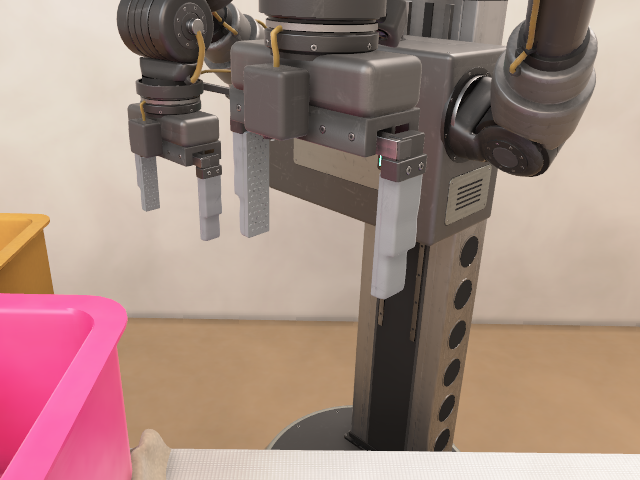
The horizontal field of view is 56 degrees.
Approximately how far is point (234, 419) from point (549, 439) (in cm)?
95.7

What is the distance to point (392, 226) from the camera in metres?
0.325

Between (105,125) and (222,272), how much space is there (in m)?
0.675

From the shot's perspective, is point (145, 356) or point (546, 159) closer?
point (546, 159)

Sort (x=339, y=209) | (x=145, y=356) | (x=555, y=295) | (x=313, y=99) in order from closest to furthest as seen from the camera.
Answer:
1. (x=313, y=99)
2. (x=339, y=209)
3. (x=145, y=356)
4. (x=555, y=295)

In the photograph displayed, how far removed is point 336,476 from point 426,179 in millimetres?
406

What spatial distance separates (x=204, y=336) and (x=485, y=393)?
103.2 cm

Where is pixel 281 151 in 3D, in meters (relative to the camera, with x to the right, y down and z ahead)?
(-0.066, -0.152, 1.032)

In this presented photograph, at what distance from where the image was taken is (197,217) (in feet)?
7.253

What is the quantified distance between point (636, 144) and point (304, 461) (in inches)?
75.78

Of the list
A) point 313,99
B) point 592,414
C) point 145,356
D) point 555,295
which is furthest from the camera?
point 555,295

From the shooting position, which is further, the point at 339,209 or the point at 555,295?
the point at 555,295

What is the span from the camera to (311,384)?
6.640 feet

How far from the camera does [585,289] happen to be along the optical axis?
236.0 cm

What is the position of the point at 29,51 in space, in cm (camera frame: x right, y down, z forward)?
(-94.8, -61.5, 196.6)

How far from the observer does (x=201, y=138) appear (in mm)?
623

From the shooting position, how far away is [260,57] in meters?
0.342

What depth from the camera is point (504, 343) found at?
2.289m

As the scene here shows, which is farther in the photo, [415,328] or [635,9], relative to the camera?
[635,9]

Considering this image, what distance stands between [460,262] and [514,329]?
1.411 meters

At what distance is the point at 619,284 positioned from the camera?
7.721 ft

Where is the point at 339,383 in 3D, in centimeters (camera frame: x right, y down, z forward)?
(6.6, 48.4, 203.3)

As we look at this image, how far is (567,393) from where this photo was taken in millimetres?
2022
